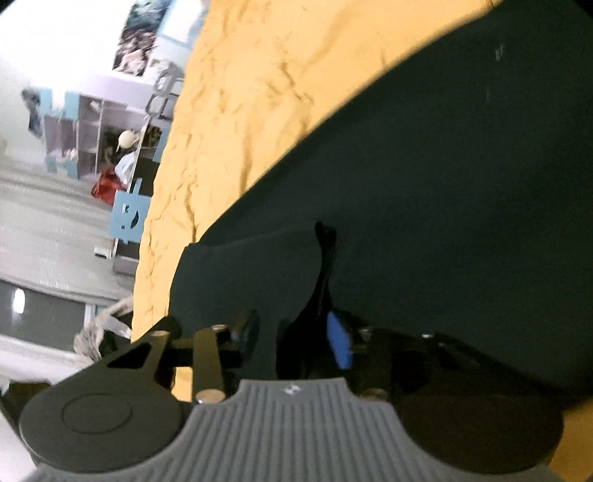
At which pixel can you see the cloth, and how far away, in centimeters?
(322, 260), 15.4 centimeters

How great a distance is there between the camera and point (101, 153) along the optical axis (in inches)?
86.75

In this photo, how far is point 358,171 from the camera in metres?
0.169

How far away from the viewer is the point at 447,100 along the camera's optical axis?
0.395ft

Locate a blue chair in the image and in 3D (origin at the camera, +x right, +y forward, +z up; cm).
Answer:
(129, 219), at (-121.1, 176.6, 16.4)

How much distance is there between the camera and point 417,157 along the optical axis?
13.3cm

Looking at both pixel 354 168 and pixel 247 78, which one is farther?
pixel 247 78

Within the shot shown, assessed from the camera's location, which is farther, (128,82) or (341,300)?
(128,82)

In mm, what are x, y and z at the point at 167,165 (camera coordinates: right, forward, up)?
(-431, 842, 254)

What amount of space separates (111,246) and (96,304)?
22.76 inches

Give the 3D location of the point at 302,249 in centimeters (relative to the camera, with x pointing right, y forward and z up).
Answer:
(0.4, 16.9, -0.5)

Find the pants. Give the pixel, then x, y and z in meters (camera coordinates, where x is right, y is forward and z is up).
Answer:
(445,185), at (0.070, 0.117, 0.027)

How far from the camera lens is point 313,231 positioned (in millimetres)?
165

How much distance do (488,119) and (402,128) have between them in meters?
0.054

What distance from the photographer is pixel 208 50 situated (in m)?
0.926

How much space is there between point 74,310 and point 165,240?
2.242 meters

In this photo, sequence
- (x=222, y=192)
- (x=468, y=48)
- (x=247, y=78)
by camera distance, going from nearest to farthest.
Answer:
(x=468, y=48), (x=222, y=192), (x=247, y=78)

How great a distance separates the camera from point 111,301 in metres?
2.125

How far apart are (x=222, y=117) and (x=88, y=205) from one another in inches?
101.16

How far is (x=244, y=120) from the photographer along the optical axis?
1.314ft
